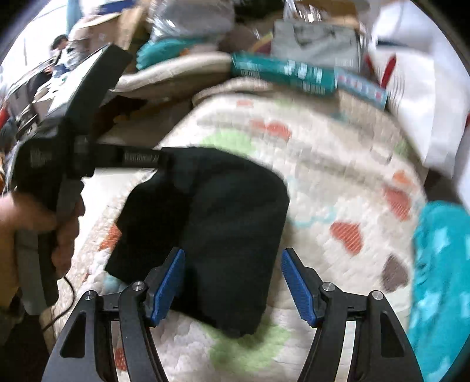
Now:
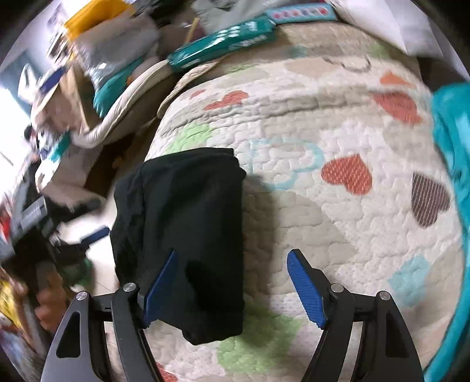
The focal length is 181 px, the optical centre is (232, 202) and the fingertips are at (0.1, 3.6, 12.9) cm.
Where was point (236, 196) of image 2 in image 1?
[280, 219]
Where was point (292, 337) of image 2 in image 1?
[282, 345]
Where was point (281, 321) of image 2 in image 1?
[276, 330]
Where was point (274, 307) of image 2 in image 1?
[274, 318]
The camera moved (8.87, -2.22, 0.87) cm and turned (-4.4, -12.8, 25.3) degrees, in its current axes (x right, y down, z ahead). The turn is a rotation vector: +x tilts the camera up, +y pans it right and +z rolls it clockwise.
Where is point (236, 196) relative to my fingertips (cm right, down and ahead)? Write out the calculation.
Same point in image 1: (280, 219)
Lens distortion: small
With the camera's turn undone = (280, 219) rotated by (4.4, 12.8, -25.3) degrees = (325, 173)
Disparity in x = 325 - 236 = 89 px
Pixels from centre = 325 - 232 = 93 px
Depth = (focal length × move right - pixels from centre × move ahead) / disparity = (181 × 8.87 - 93 × 0.87) / 89 = (1605.47 - 80.91) / 89 = 1524.56 / 89 = 17.1 cm
Right of the camera = (x - centre x) × depth / focal length = (236 - 232) × 17.1 / 181 = 0.4 cm
Down from the camera = (y - centre y) × depth / focal length = (196 - 202) × 17.1 / 181 = -0.6 cm
Offset = (right, down, depth) - fingertips = (0.4, -0.6, 17.1) - (0.1, 3.6, 12.9) = (0.3, -4.2, 4.2) cm
Between the fingers? no
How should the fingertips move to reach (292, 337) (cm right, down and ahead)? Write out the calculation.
Same point in image 1: (282, 345)
Lens distortion: too large to triangulate
Estimated depth ≈ 12.3 cm
Right of the camera ≈ 5.4 cm
Down from the camera ≈ 12.2 cm
Offset = (right, down, depth) - fingertips = (5.4, 12.2, 12.3) - (0.1, 3.6, 12.9) = (5.3, 8.6, -0.6) cm
Between the fingers? no
